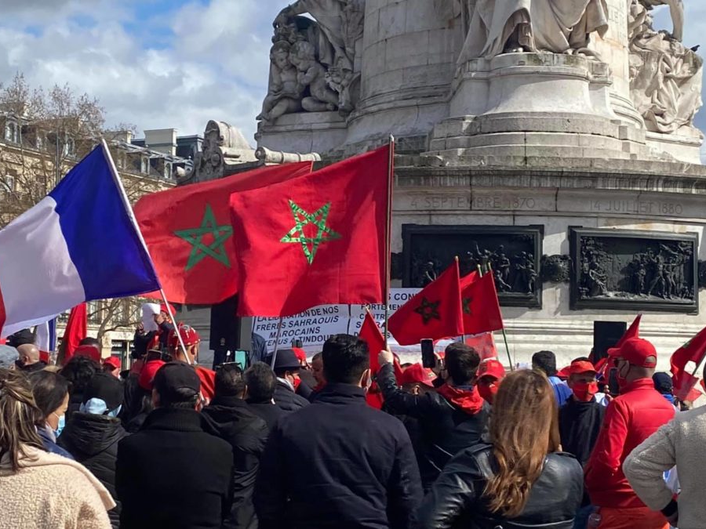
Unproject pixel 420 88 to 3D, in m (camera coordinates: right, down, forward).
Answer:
(1.18, -3.09, 23.59)

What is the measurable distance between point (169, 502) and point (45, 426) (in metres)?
0.66

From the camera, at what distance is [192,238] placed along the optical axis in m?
10.7

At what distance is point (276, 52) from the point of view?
26892 millimetres

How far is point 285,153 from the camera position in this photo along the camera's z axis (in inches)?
912

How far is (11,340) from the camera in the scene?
549 inches

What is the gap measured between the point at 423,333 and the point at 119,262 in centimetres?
340

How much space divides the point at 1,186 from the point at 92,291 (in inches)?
1308

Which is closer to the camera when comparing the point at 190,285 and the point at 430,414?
the point at 430,414

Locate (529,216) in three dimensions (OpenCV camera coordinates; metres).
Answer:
(2.58, -0.70, 19.62)

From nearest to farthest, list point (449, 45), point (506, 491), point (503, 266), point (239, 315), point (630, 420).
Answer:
1. point (506, 491)
2. point (630, 420)
3. point (239, 315)
4. point (503, 266)
5. point (449, 45)

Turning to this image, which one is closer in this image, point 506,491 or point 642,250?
point 506,491

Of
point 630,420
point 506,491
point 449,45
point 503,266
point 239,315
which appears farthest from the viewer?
point 449,45

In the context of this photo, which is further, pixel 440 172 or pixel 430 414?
pixel 440 172

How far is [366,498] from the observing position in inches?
222

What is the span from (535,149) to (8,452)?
16417mm

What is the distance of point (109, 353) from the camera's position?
2577 inches

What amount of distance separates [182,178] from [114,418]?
19.3 metres

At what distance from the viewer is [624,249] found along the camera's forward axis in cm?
1967

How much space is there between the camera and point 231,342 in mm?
20220

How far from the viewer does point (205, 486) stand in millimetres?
5918

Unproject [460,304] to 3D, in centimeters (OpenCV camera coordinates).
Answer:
(94, 35, 1178)

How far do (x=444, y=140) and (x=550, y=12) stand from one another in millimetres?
2643
